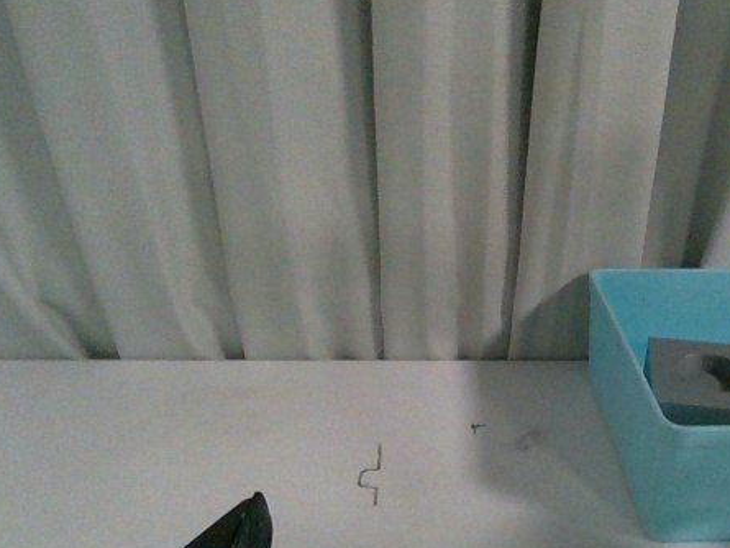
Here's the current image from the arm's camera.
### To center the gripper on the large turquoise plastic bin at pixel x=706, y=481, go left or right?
right

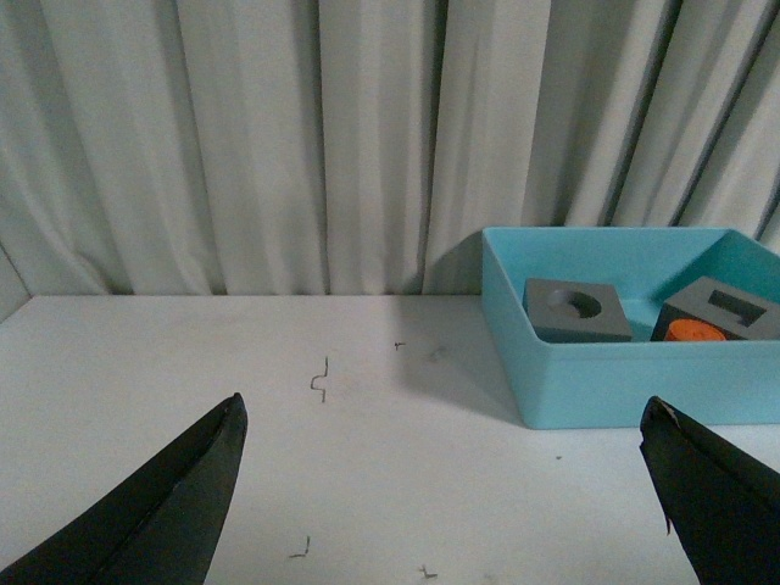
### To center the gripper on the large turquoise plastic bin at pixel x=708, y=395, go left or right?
right

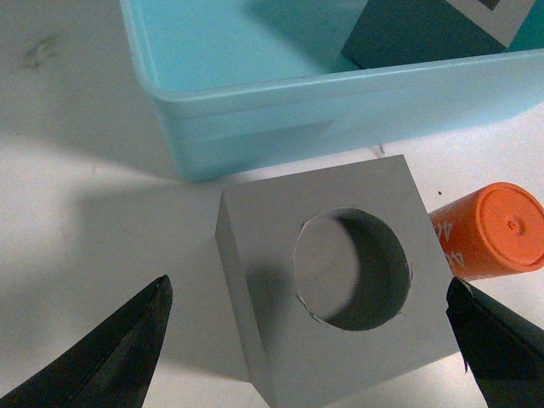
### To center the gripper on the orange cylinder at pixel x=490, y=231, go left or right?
right

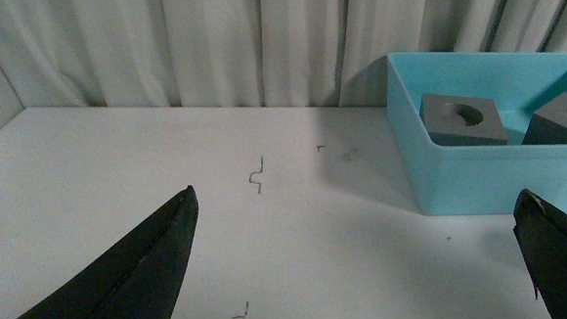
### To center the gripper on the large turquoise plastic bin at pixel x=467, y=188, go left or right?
right

